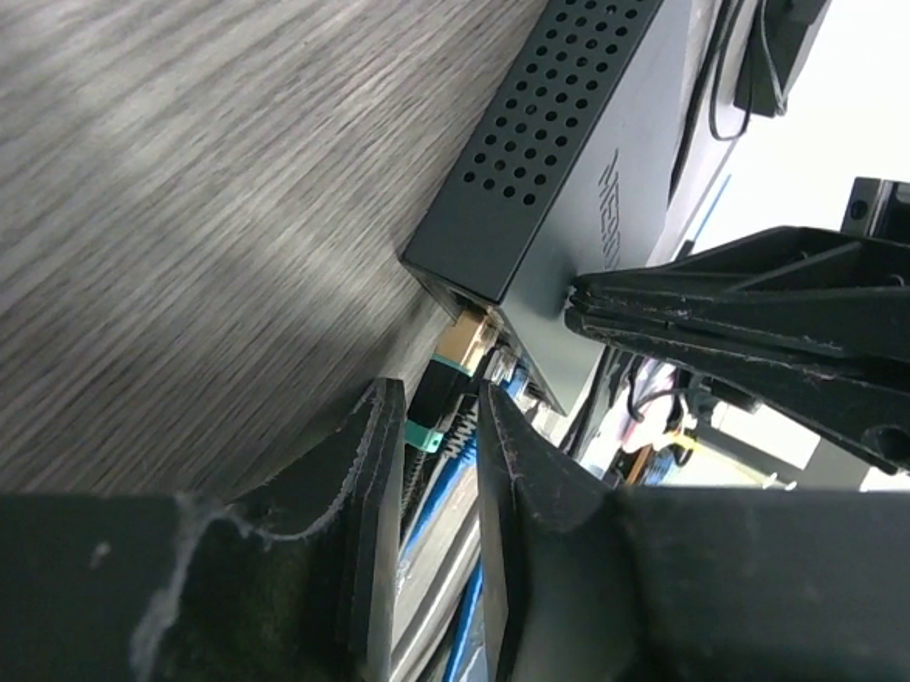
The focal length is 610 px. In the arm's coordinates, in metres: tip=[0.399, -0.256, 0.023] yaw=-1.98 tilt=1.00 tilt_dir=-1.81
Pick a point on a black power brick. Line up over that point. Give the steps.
Black power brick: at (786, 24)
Where the gripper would land: (435, 387)
Error right in the picture ≈ 0.420 m
Error up in the picture ≈ -0.015 m (as if seen from straight overhead; perspective puts the point's pixel above the landing spot)
Picture right, in the arm's axes = (cos(yaw), sin(yaw)) = (cos(-1.98), sin(-1.98)) = (-0.398, -0.917)
Picture up, in the arm's axes = (-sin(yaw), cos(yaw)) = (0.917, -0.398)
Move = error right × picture right + error up × picture up = 0.420 × (-0.398, -0.917) + (-0.015) × (0.917, -0.398) = (-0.181, -0.379) m
Target = tip + move = (0.399, -0.256) + (-0.181, -0.379) = (0.218, -0.635) m
Length of the move = √((-0.181)² + (-0.379)²) = 0.420 m
Lined up already (within 0.02 m)? 0.420 ≥ 0.02, so no
